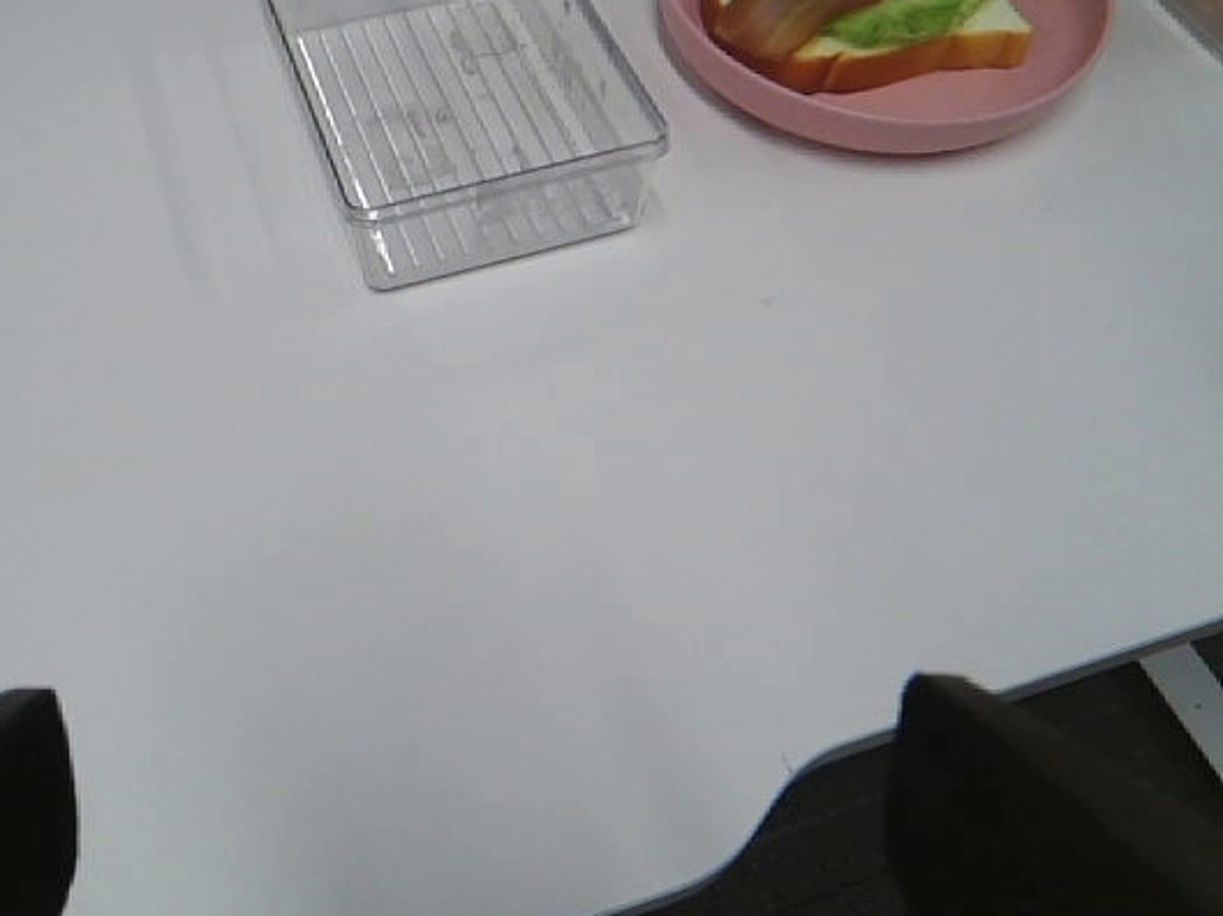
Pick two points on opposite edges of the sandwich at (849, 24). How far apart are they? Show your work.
Actual span ≈ 14.6 cm
Endpoints: (706, 24), (1027, 24)
Span in pixels = 1027 - 706 = 321 px
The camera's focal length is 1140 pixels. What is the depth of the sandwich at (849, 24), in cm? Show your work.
Distance = focal length × actual span / span in pixels = 1140 × 14.6 / 321 = 51.9 cm
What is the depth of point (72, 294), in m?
0.467
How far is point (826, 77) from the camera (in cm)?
52.3
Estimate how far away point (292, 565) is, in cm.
39.9
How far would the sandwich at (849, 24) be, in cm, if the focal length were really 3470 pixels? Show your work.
Distance = focal length × actual span / span in pixels = 3470 × 14.6 / 321 = 157.8 cm
